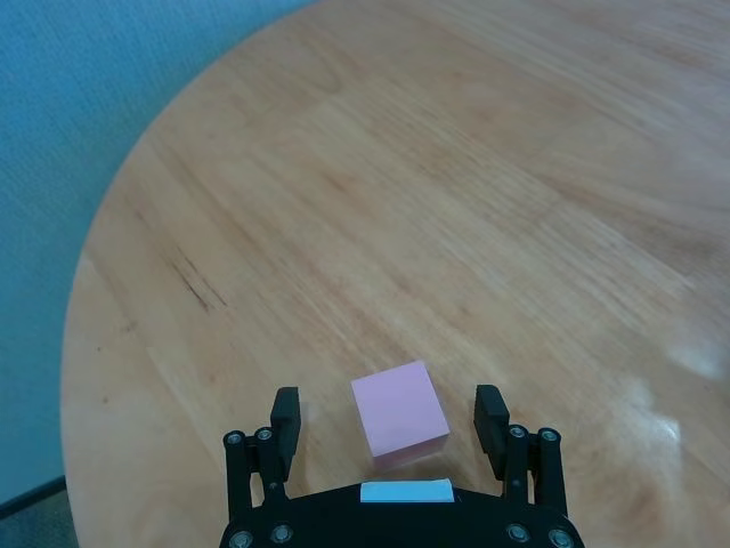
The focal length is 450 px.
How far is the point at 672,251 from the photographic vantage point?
229 millimetres

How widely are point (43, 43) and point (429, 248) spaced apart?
12.74 inches

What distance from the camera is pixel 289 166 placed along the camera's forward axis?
278 millimetres

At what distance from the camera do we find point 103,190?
17.28 inches

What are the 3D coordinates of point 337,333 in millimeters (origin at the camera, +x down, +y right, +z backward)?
(26, -11, -215)

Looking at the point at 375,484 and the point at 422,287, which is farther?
the point at 422,287

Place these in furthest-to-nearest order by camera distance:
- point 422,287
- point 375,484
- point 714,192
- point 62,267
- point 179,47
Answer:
point 62,267 > point 179,47 > point 714,192 > point 422,287 > point 375,484

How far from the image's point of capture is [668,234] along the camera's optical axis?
9.24 inches

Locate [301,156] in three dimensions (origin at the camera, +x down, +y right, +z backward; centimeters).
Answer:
(-7.6, -3.6, -28.1)

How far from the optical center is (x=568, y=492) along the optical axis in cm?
17.3

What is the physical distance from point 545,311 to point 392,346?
76 mm

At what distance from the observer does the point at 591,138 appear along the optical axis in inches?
10.84

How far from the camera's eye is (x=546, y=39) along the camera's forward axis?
0.333m

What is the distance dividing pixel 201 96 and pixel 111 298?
16.7cm

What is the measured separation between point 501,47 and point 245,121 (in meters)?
0.196

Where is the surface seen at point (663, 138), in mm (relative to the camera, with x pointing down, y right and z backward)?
(-86, 186, -272)

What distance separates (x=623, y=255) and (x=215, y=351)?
0.211 meters

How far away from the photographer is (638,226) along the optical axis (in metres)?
0.239

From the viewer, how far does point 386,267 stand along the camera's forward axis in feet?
0.767

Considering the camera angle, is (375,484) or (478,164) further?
(478,164)

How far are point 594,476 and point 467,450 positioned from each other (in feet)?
0.165

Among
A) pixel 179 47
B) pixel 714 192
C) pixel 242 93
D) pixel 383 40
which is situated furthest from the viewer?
pixel 179 47

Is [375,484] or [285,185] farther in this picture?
[285,185]
